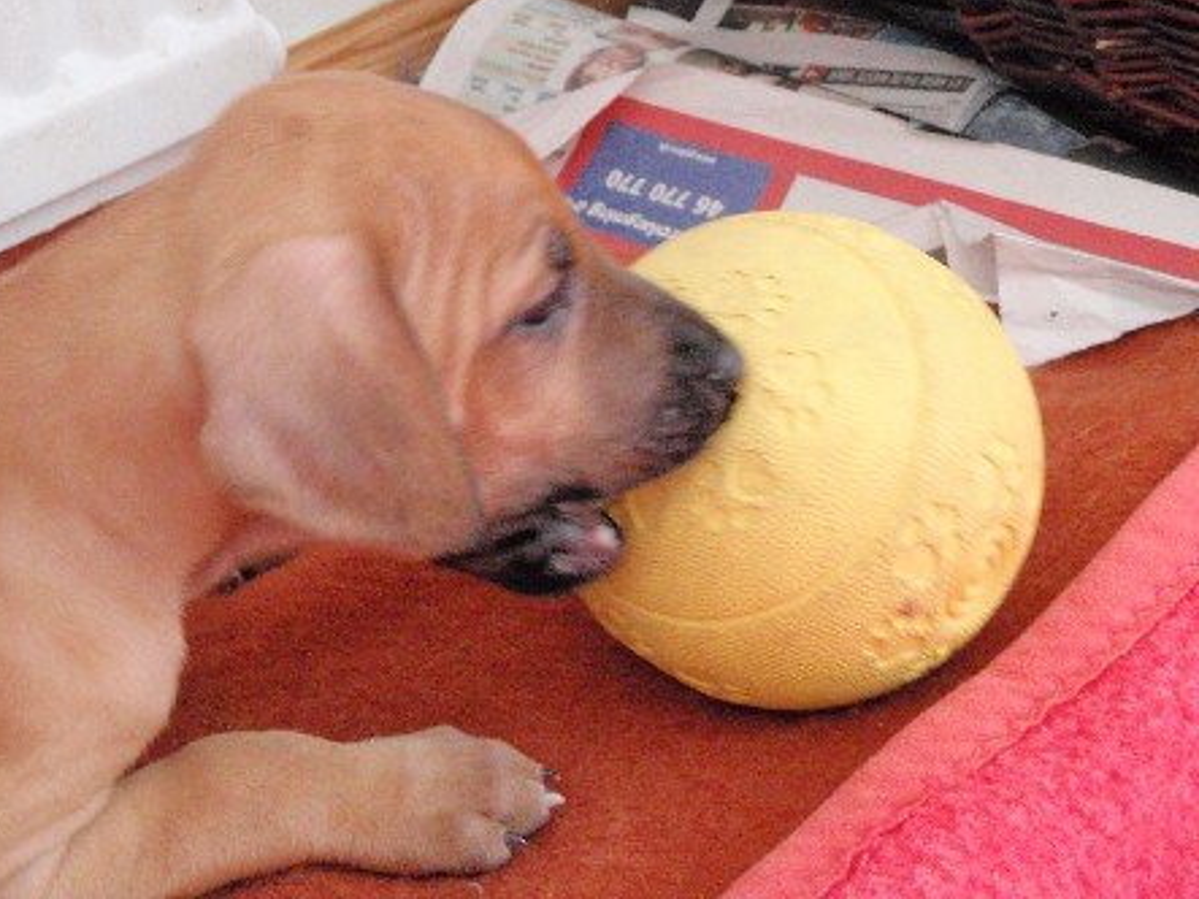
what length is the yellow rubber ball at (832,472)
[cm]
The maximum extent of the yellow rubber ball at (832,472) is roughly 13.5 centimeters.
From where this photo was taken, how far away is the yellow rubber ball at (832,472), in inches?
The z-distance from the camera to the yellow rubber ball at (832,472) is 33.5 inches.
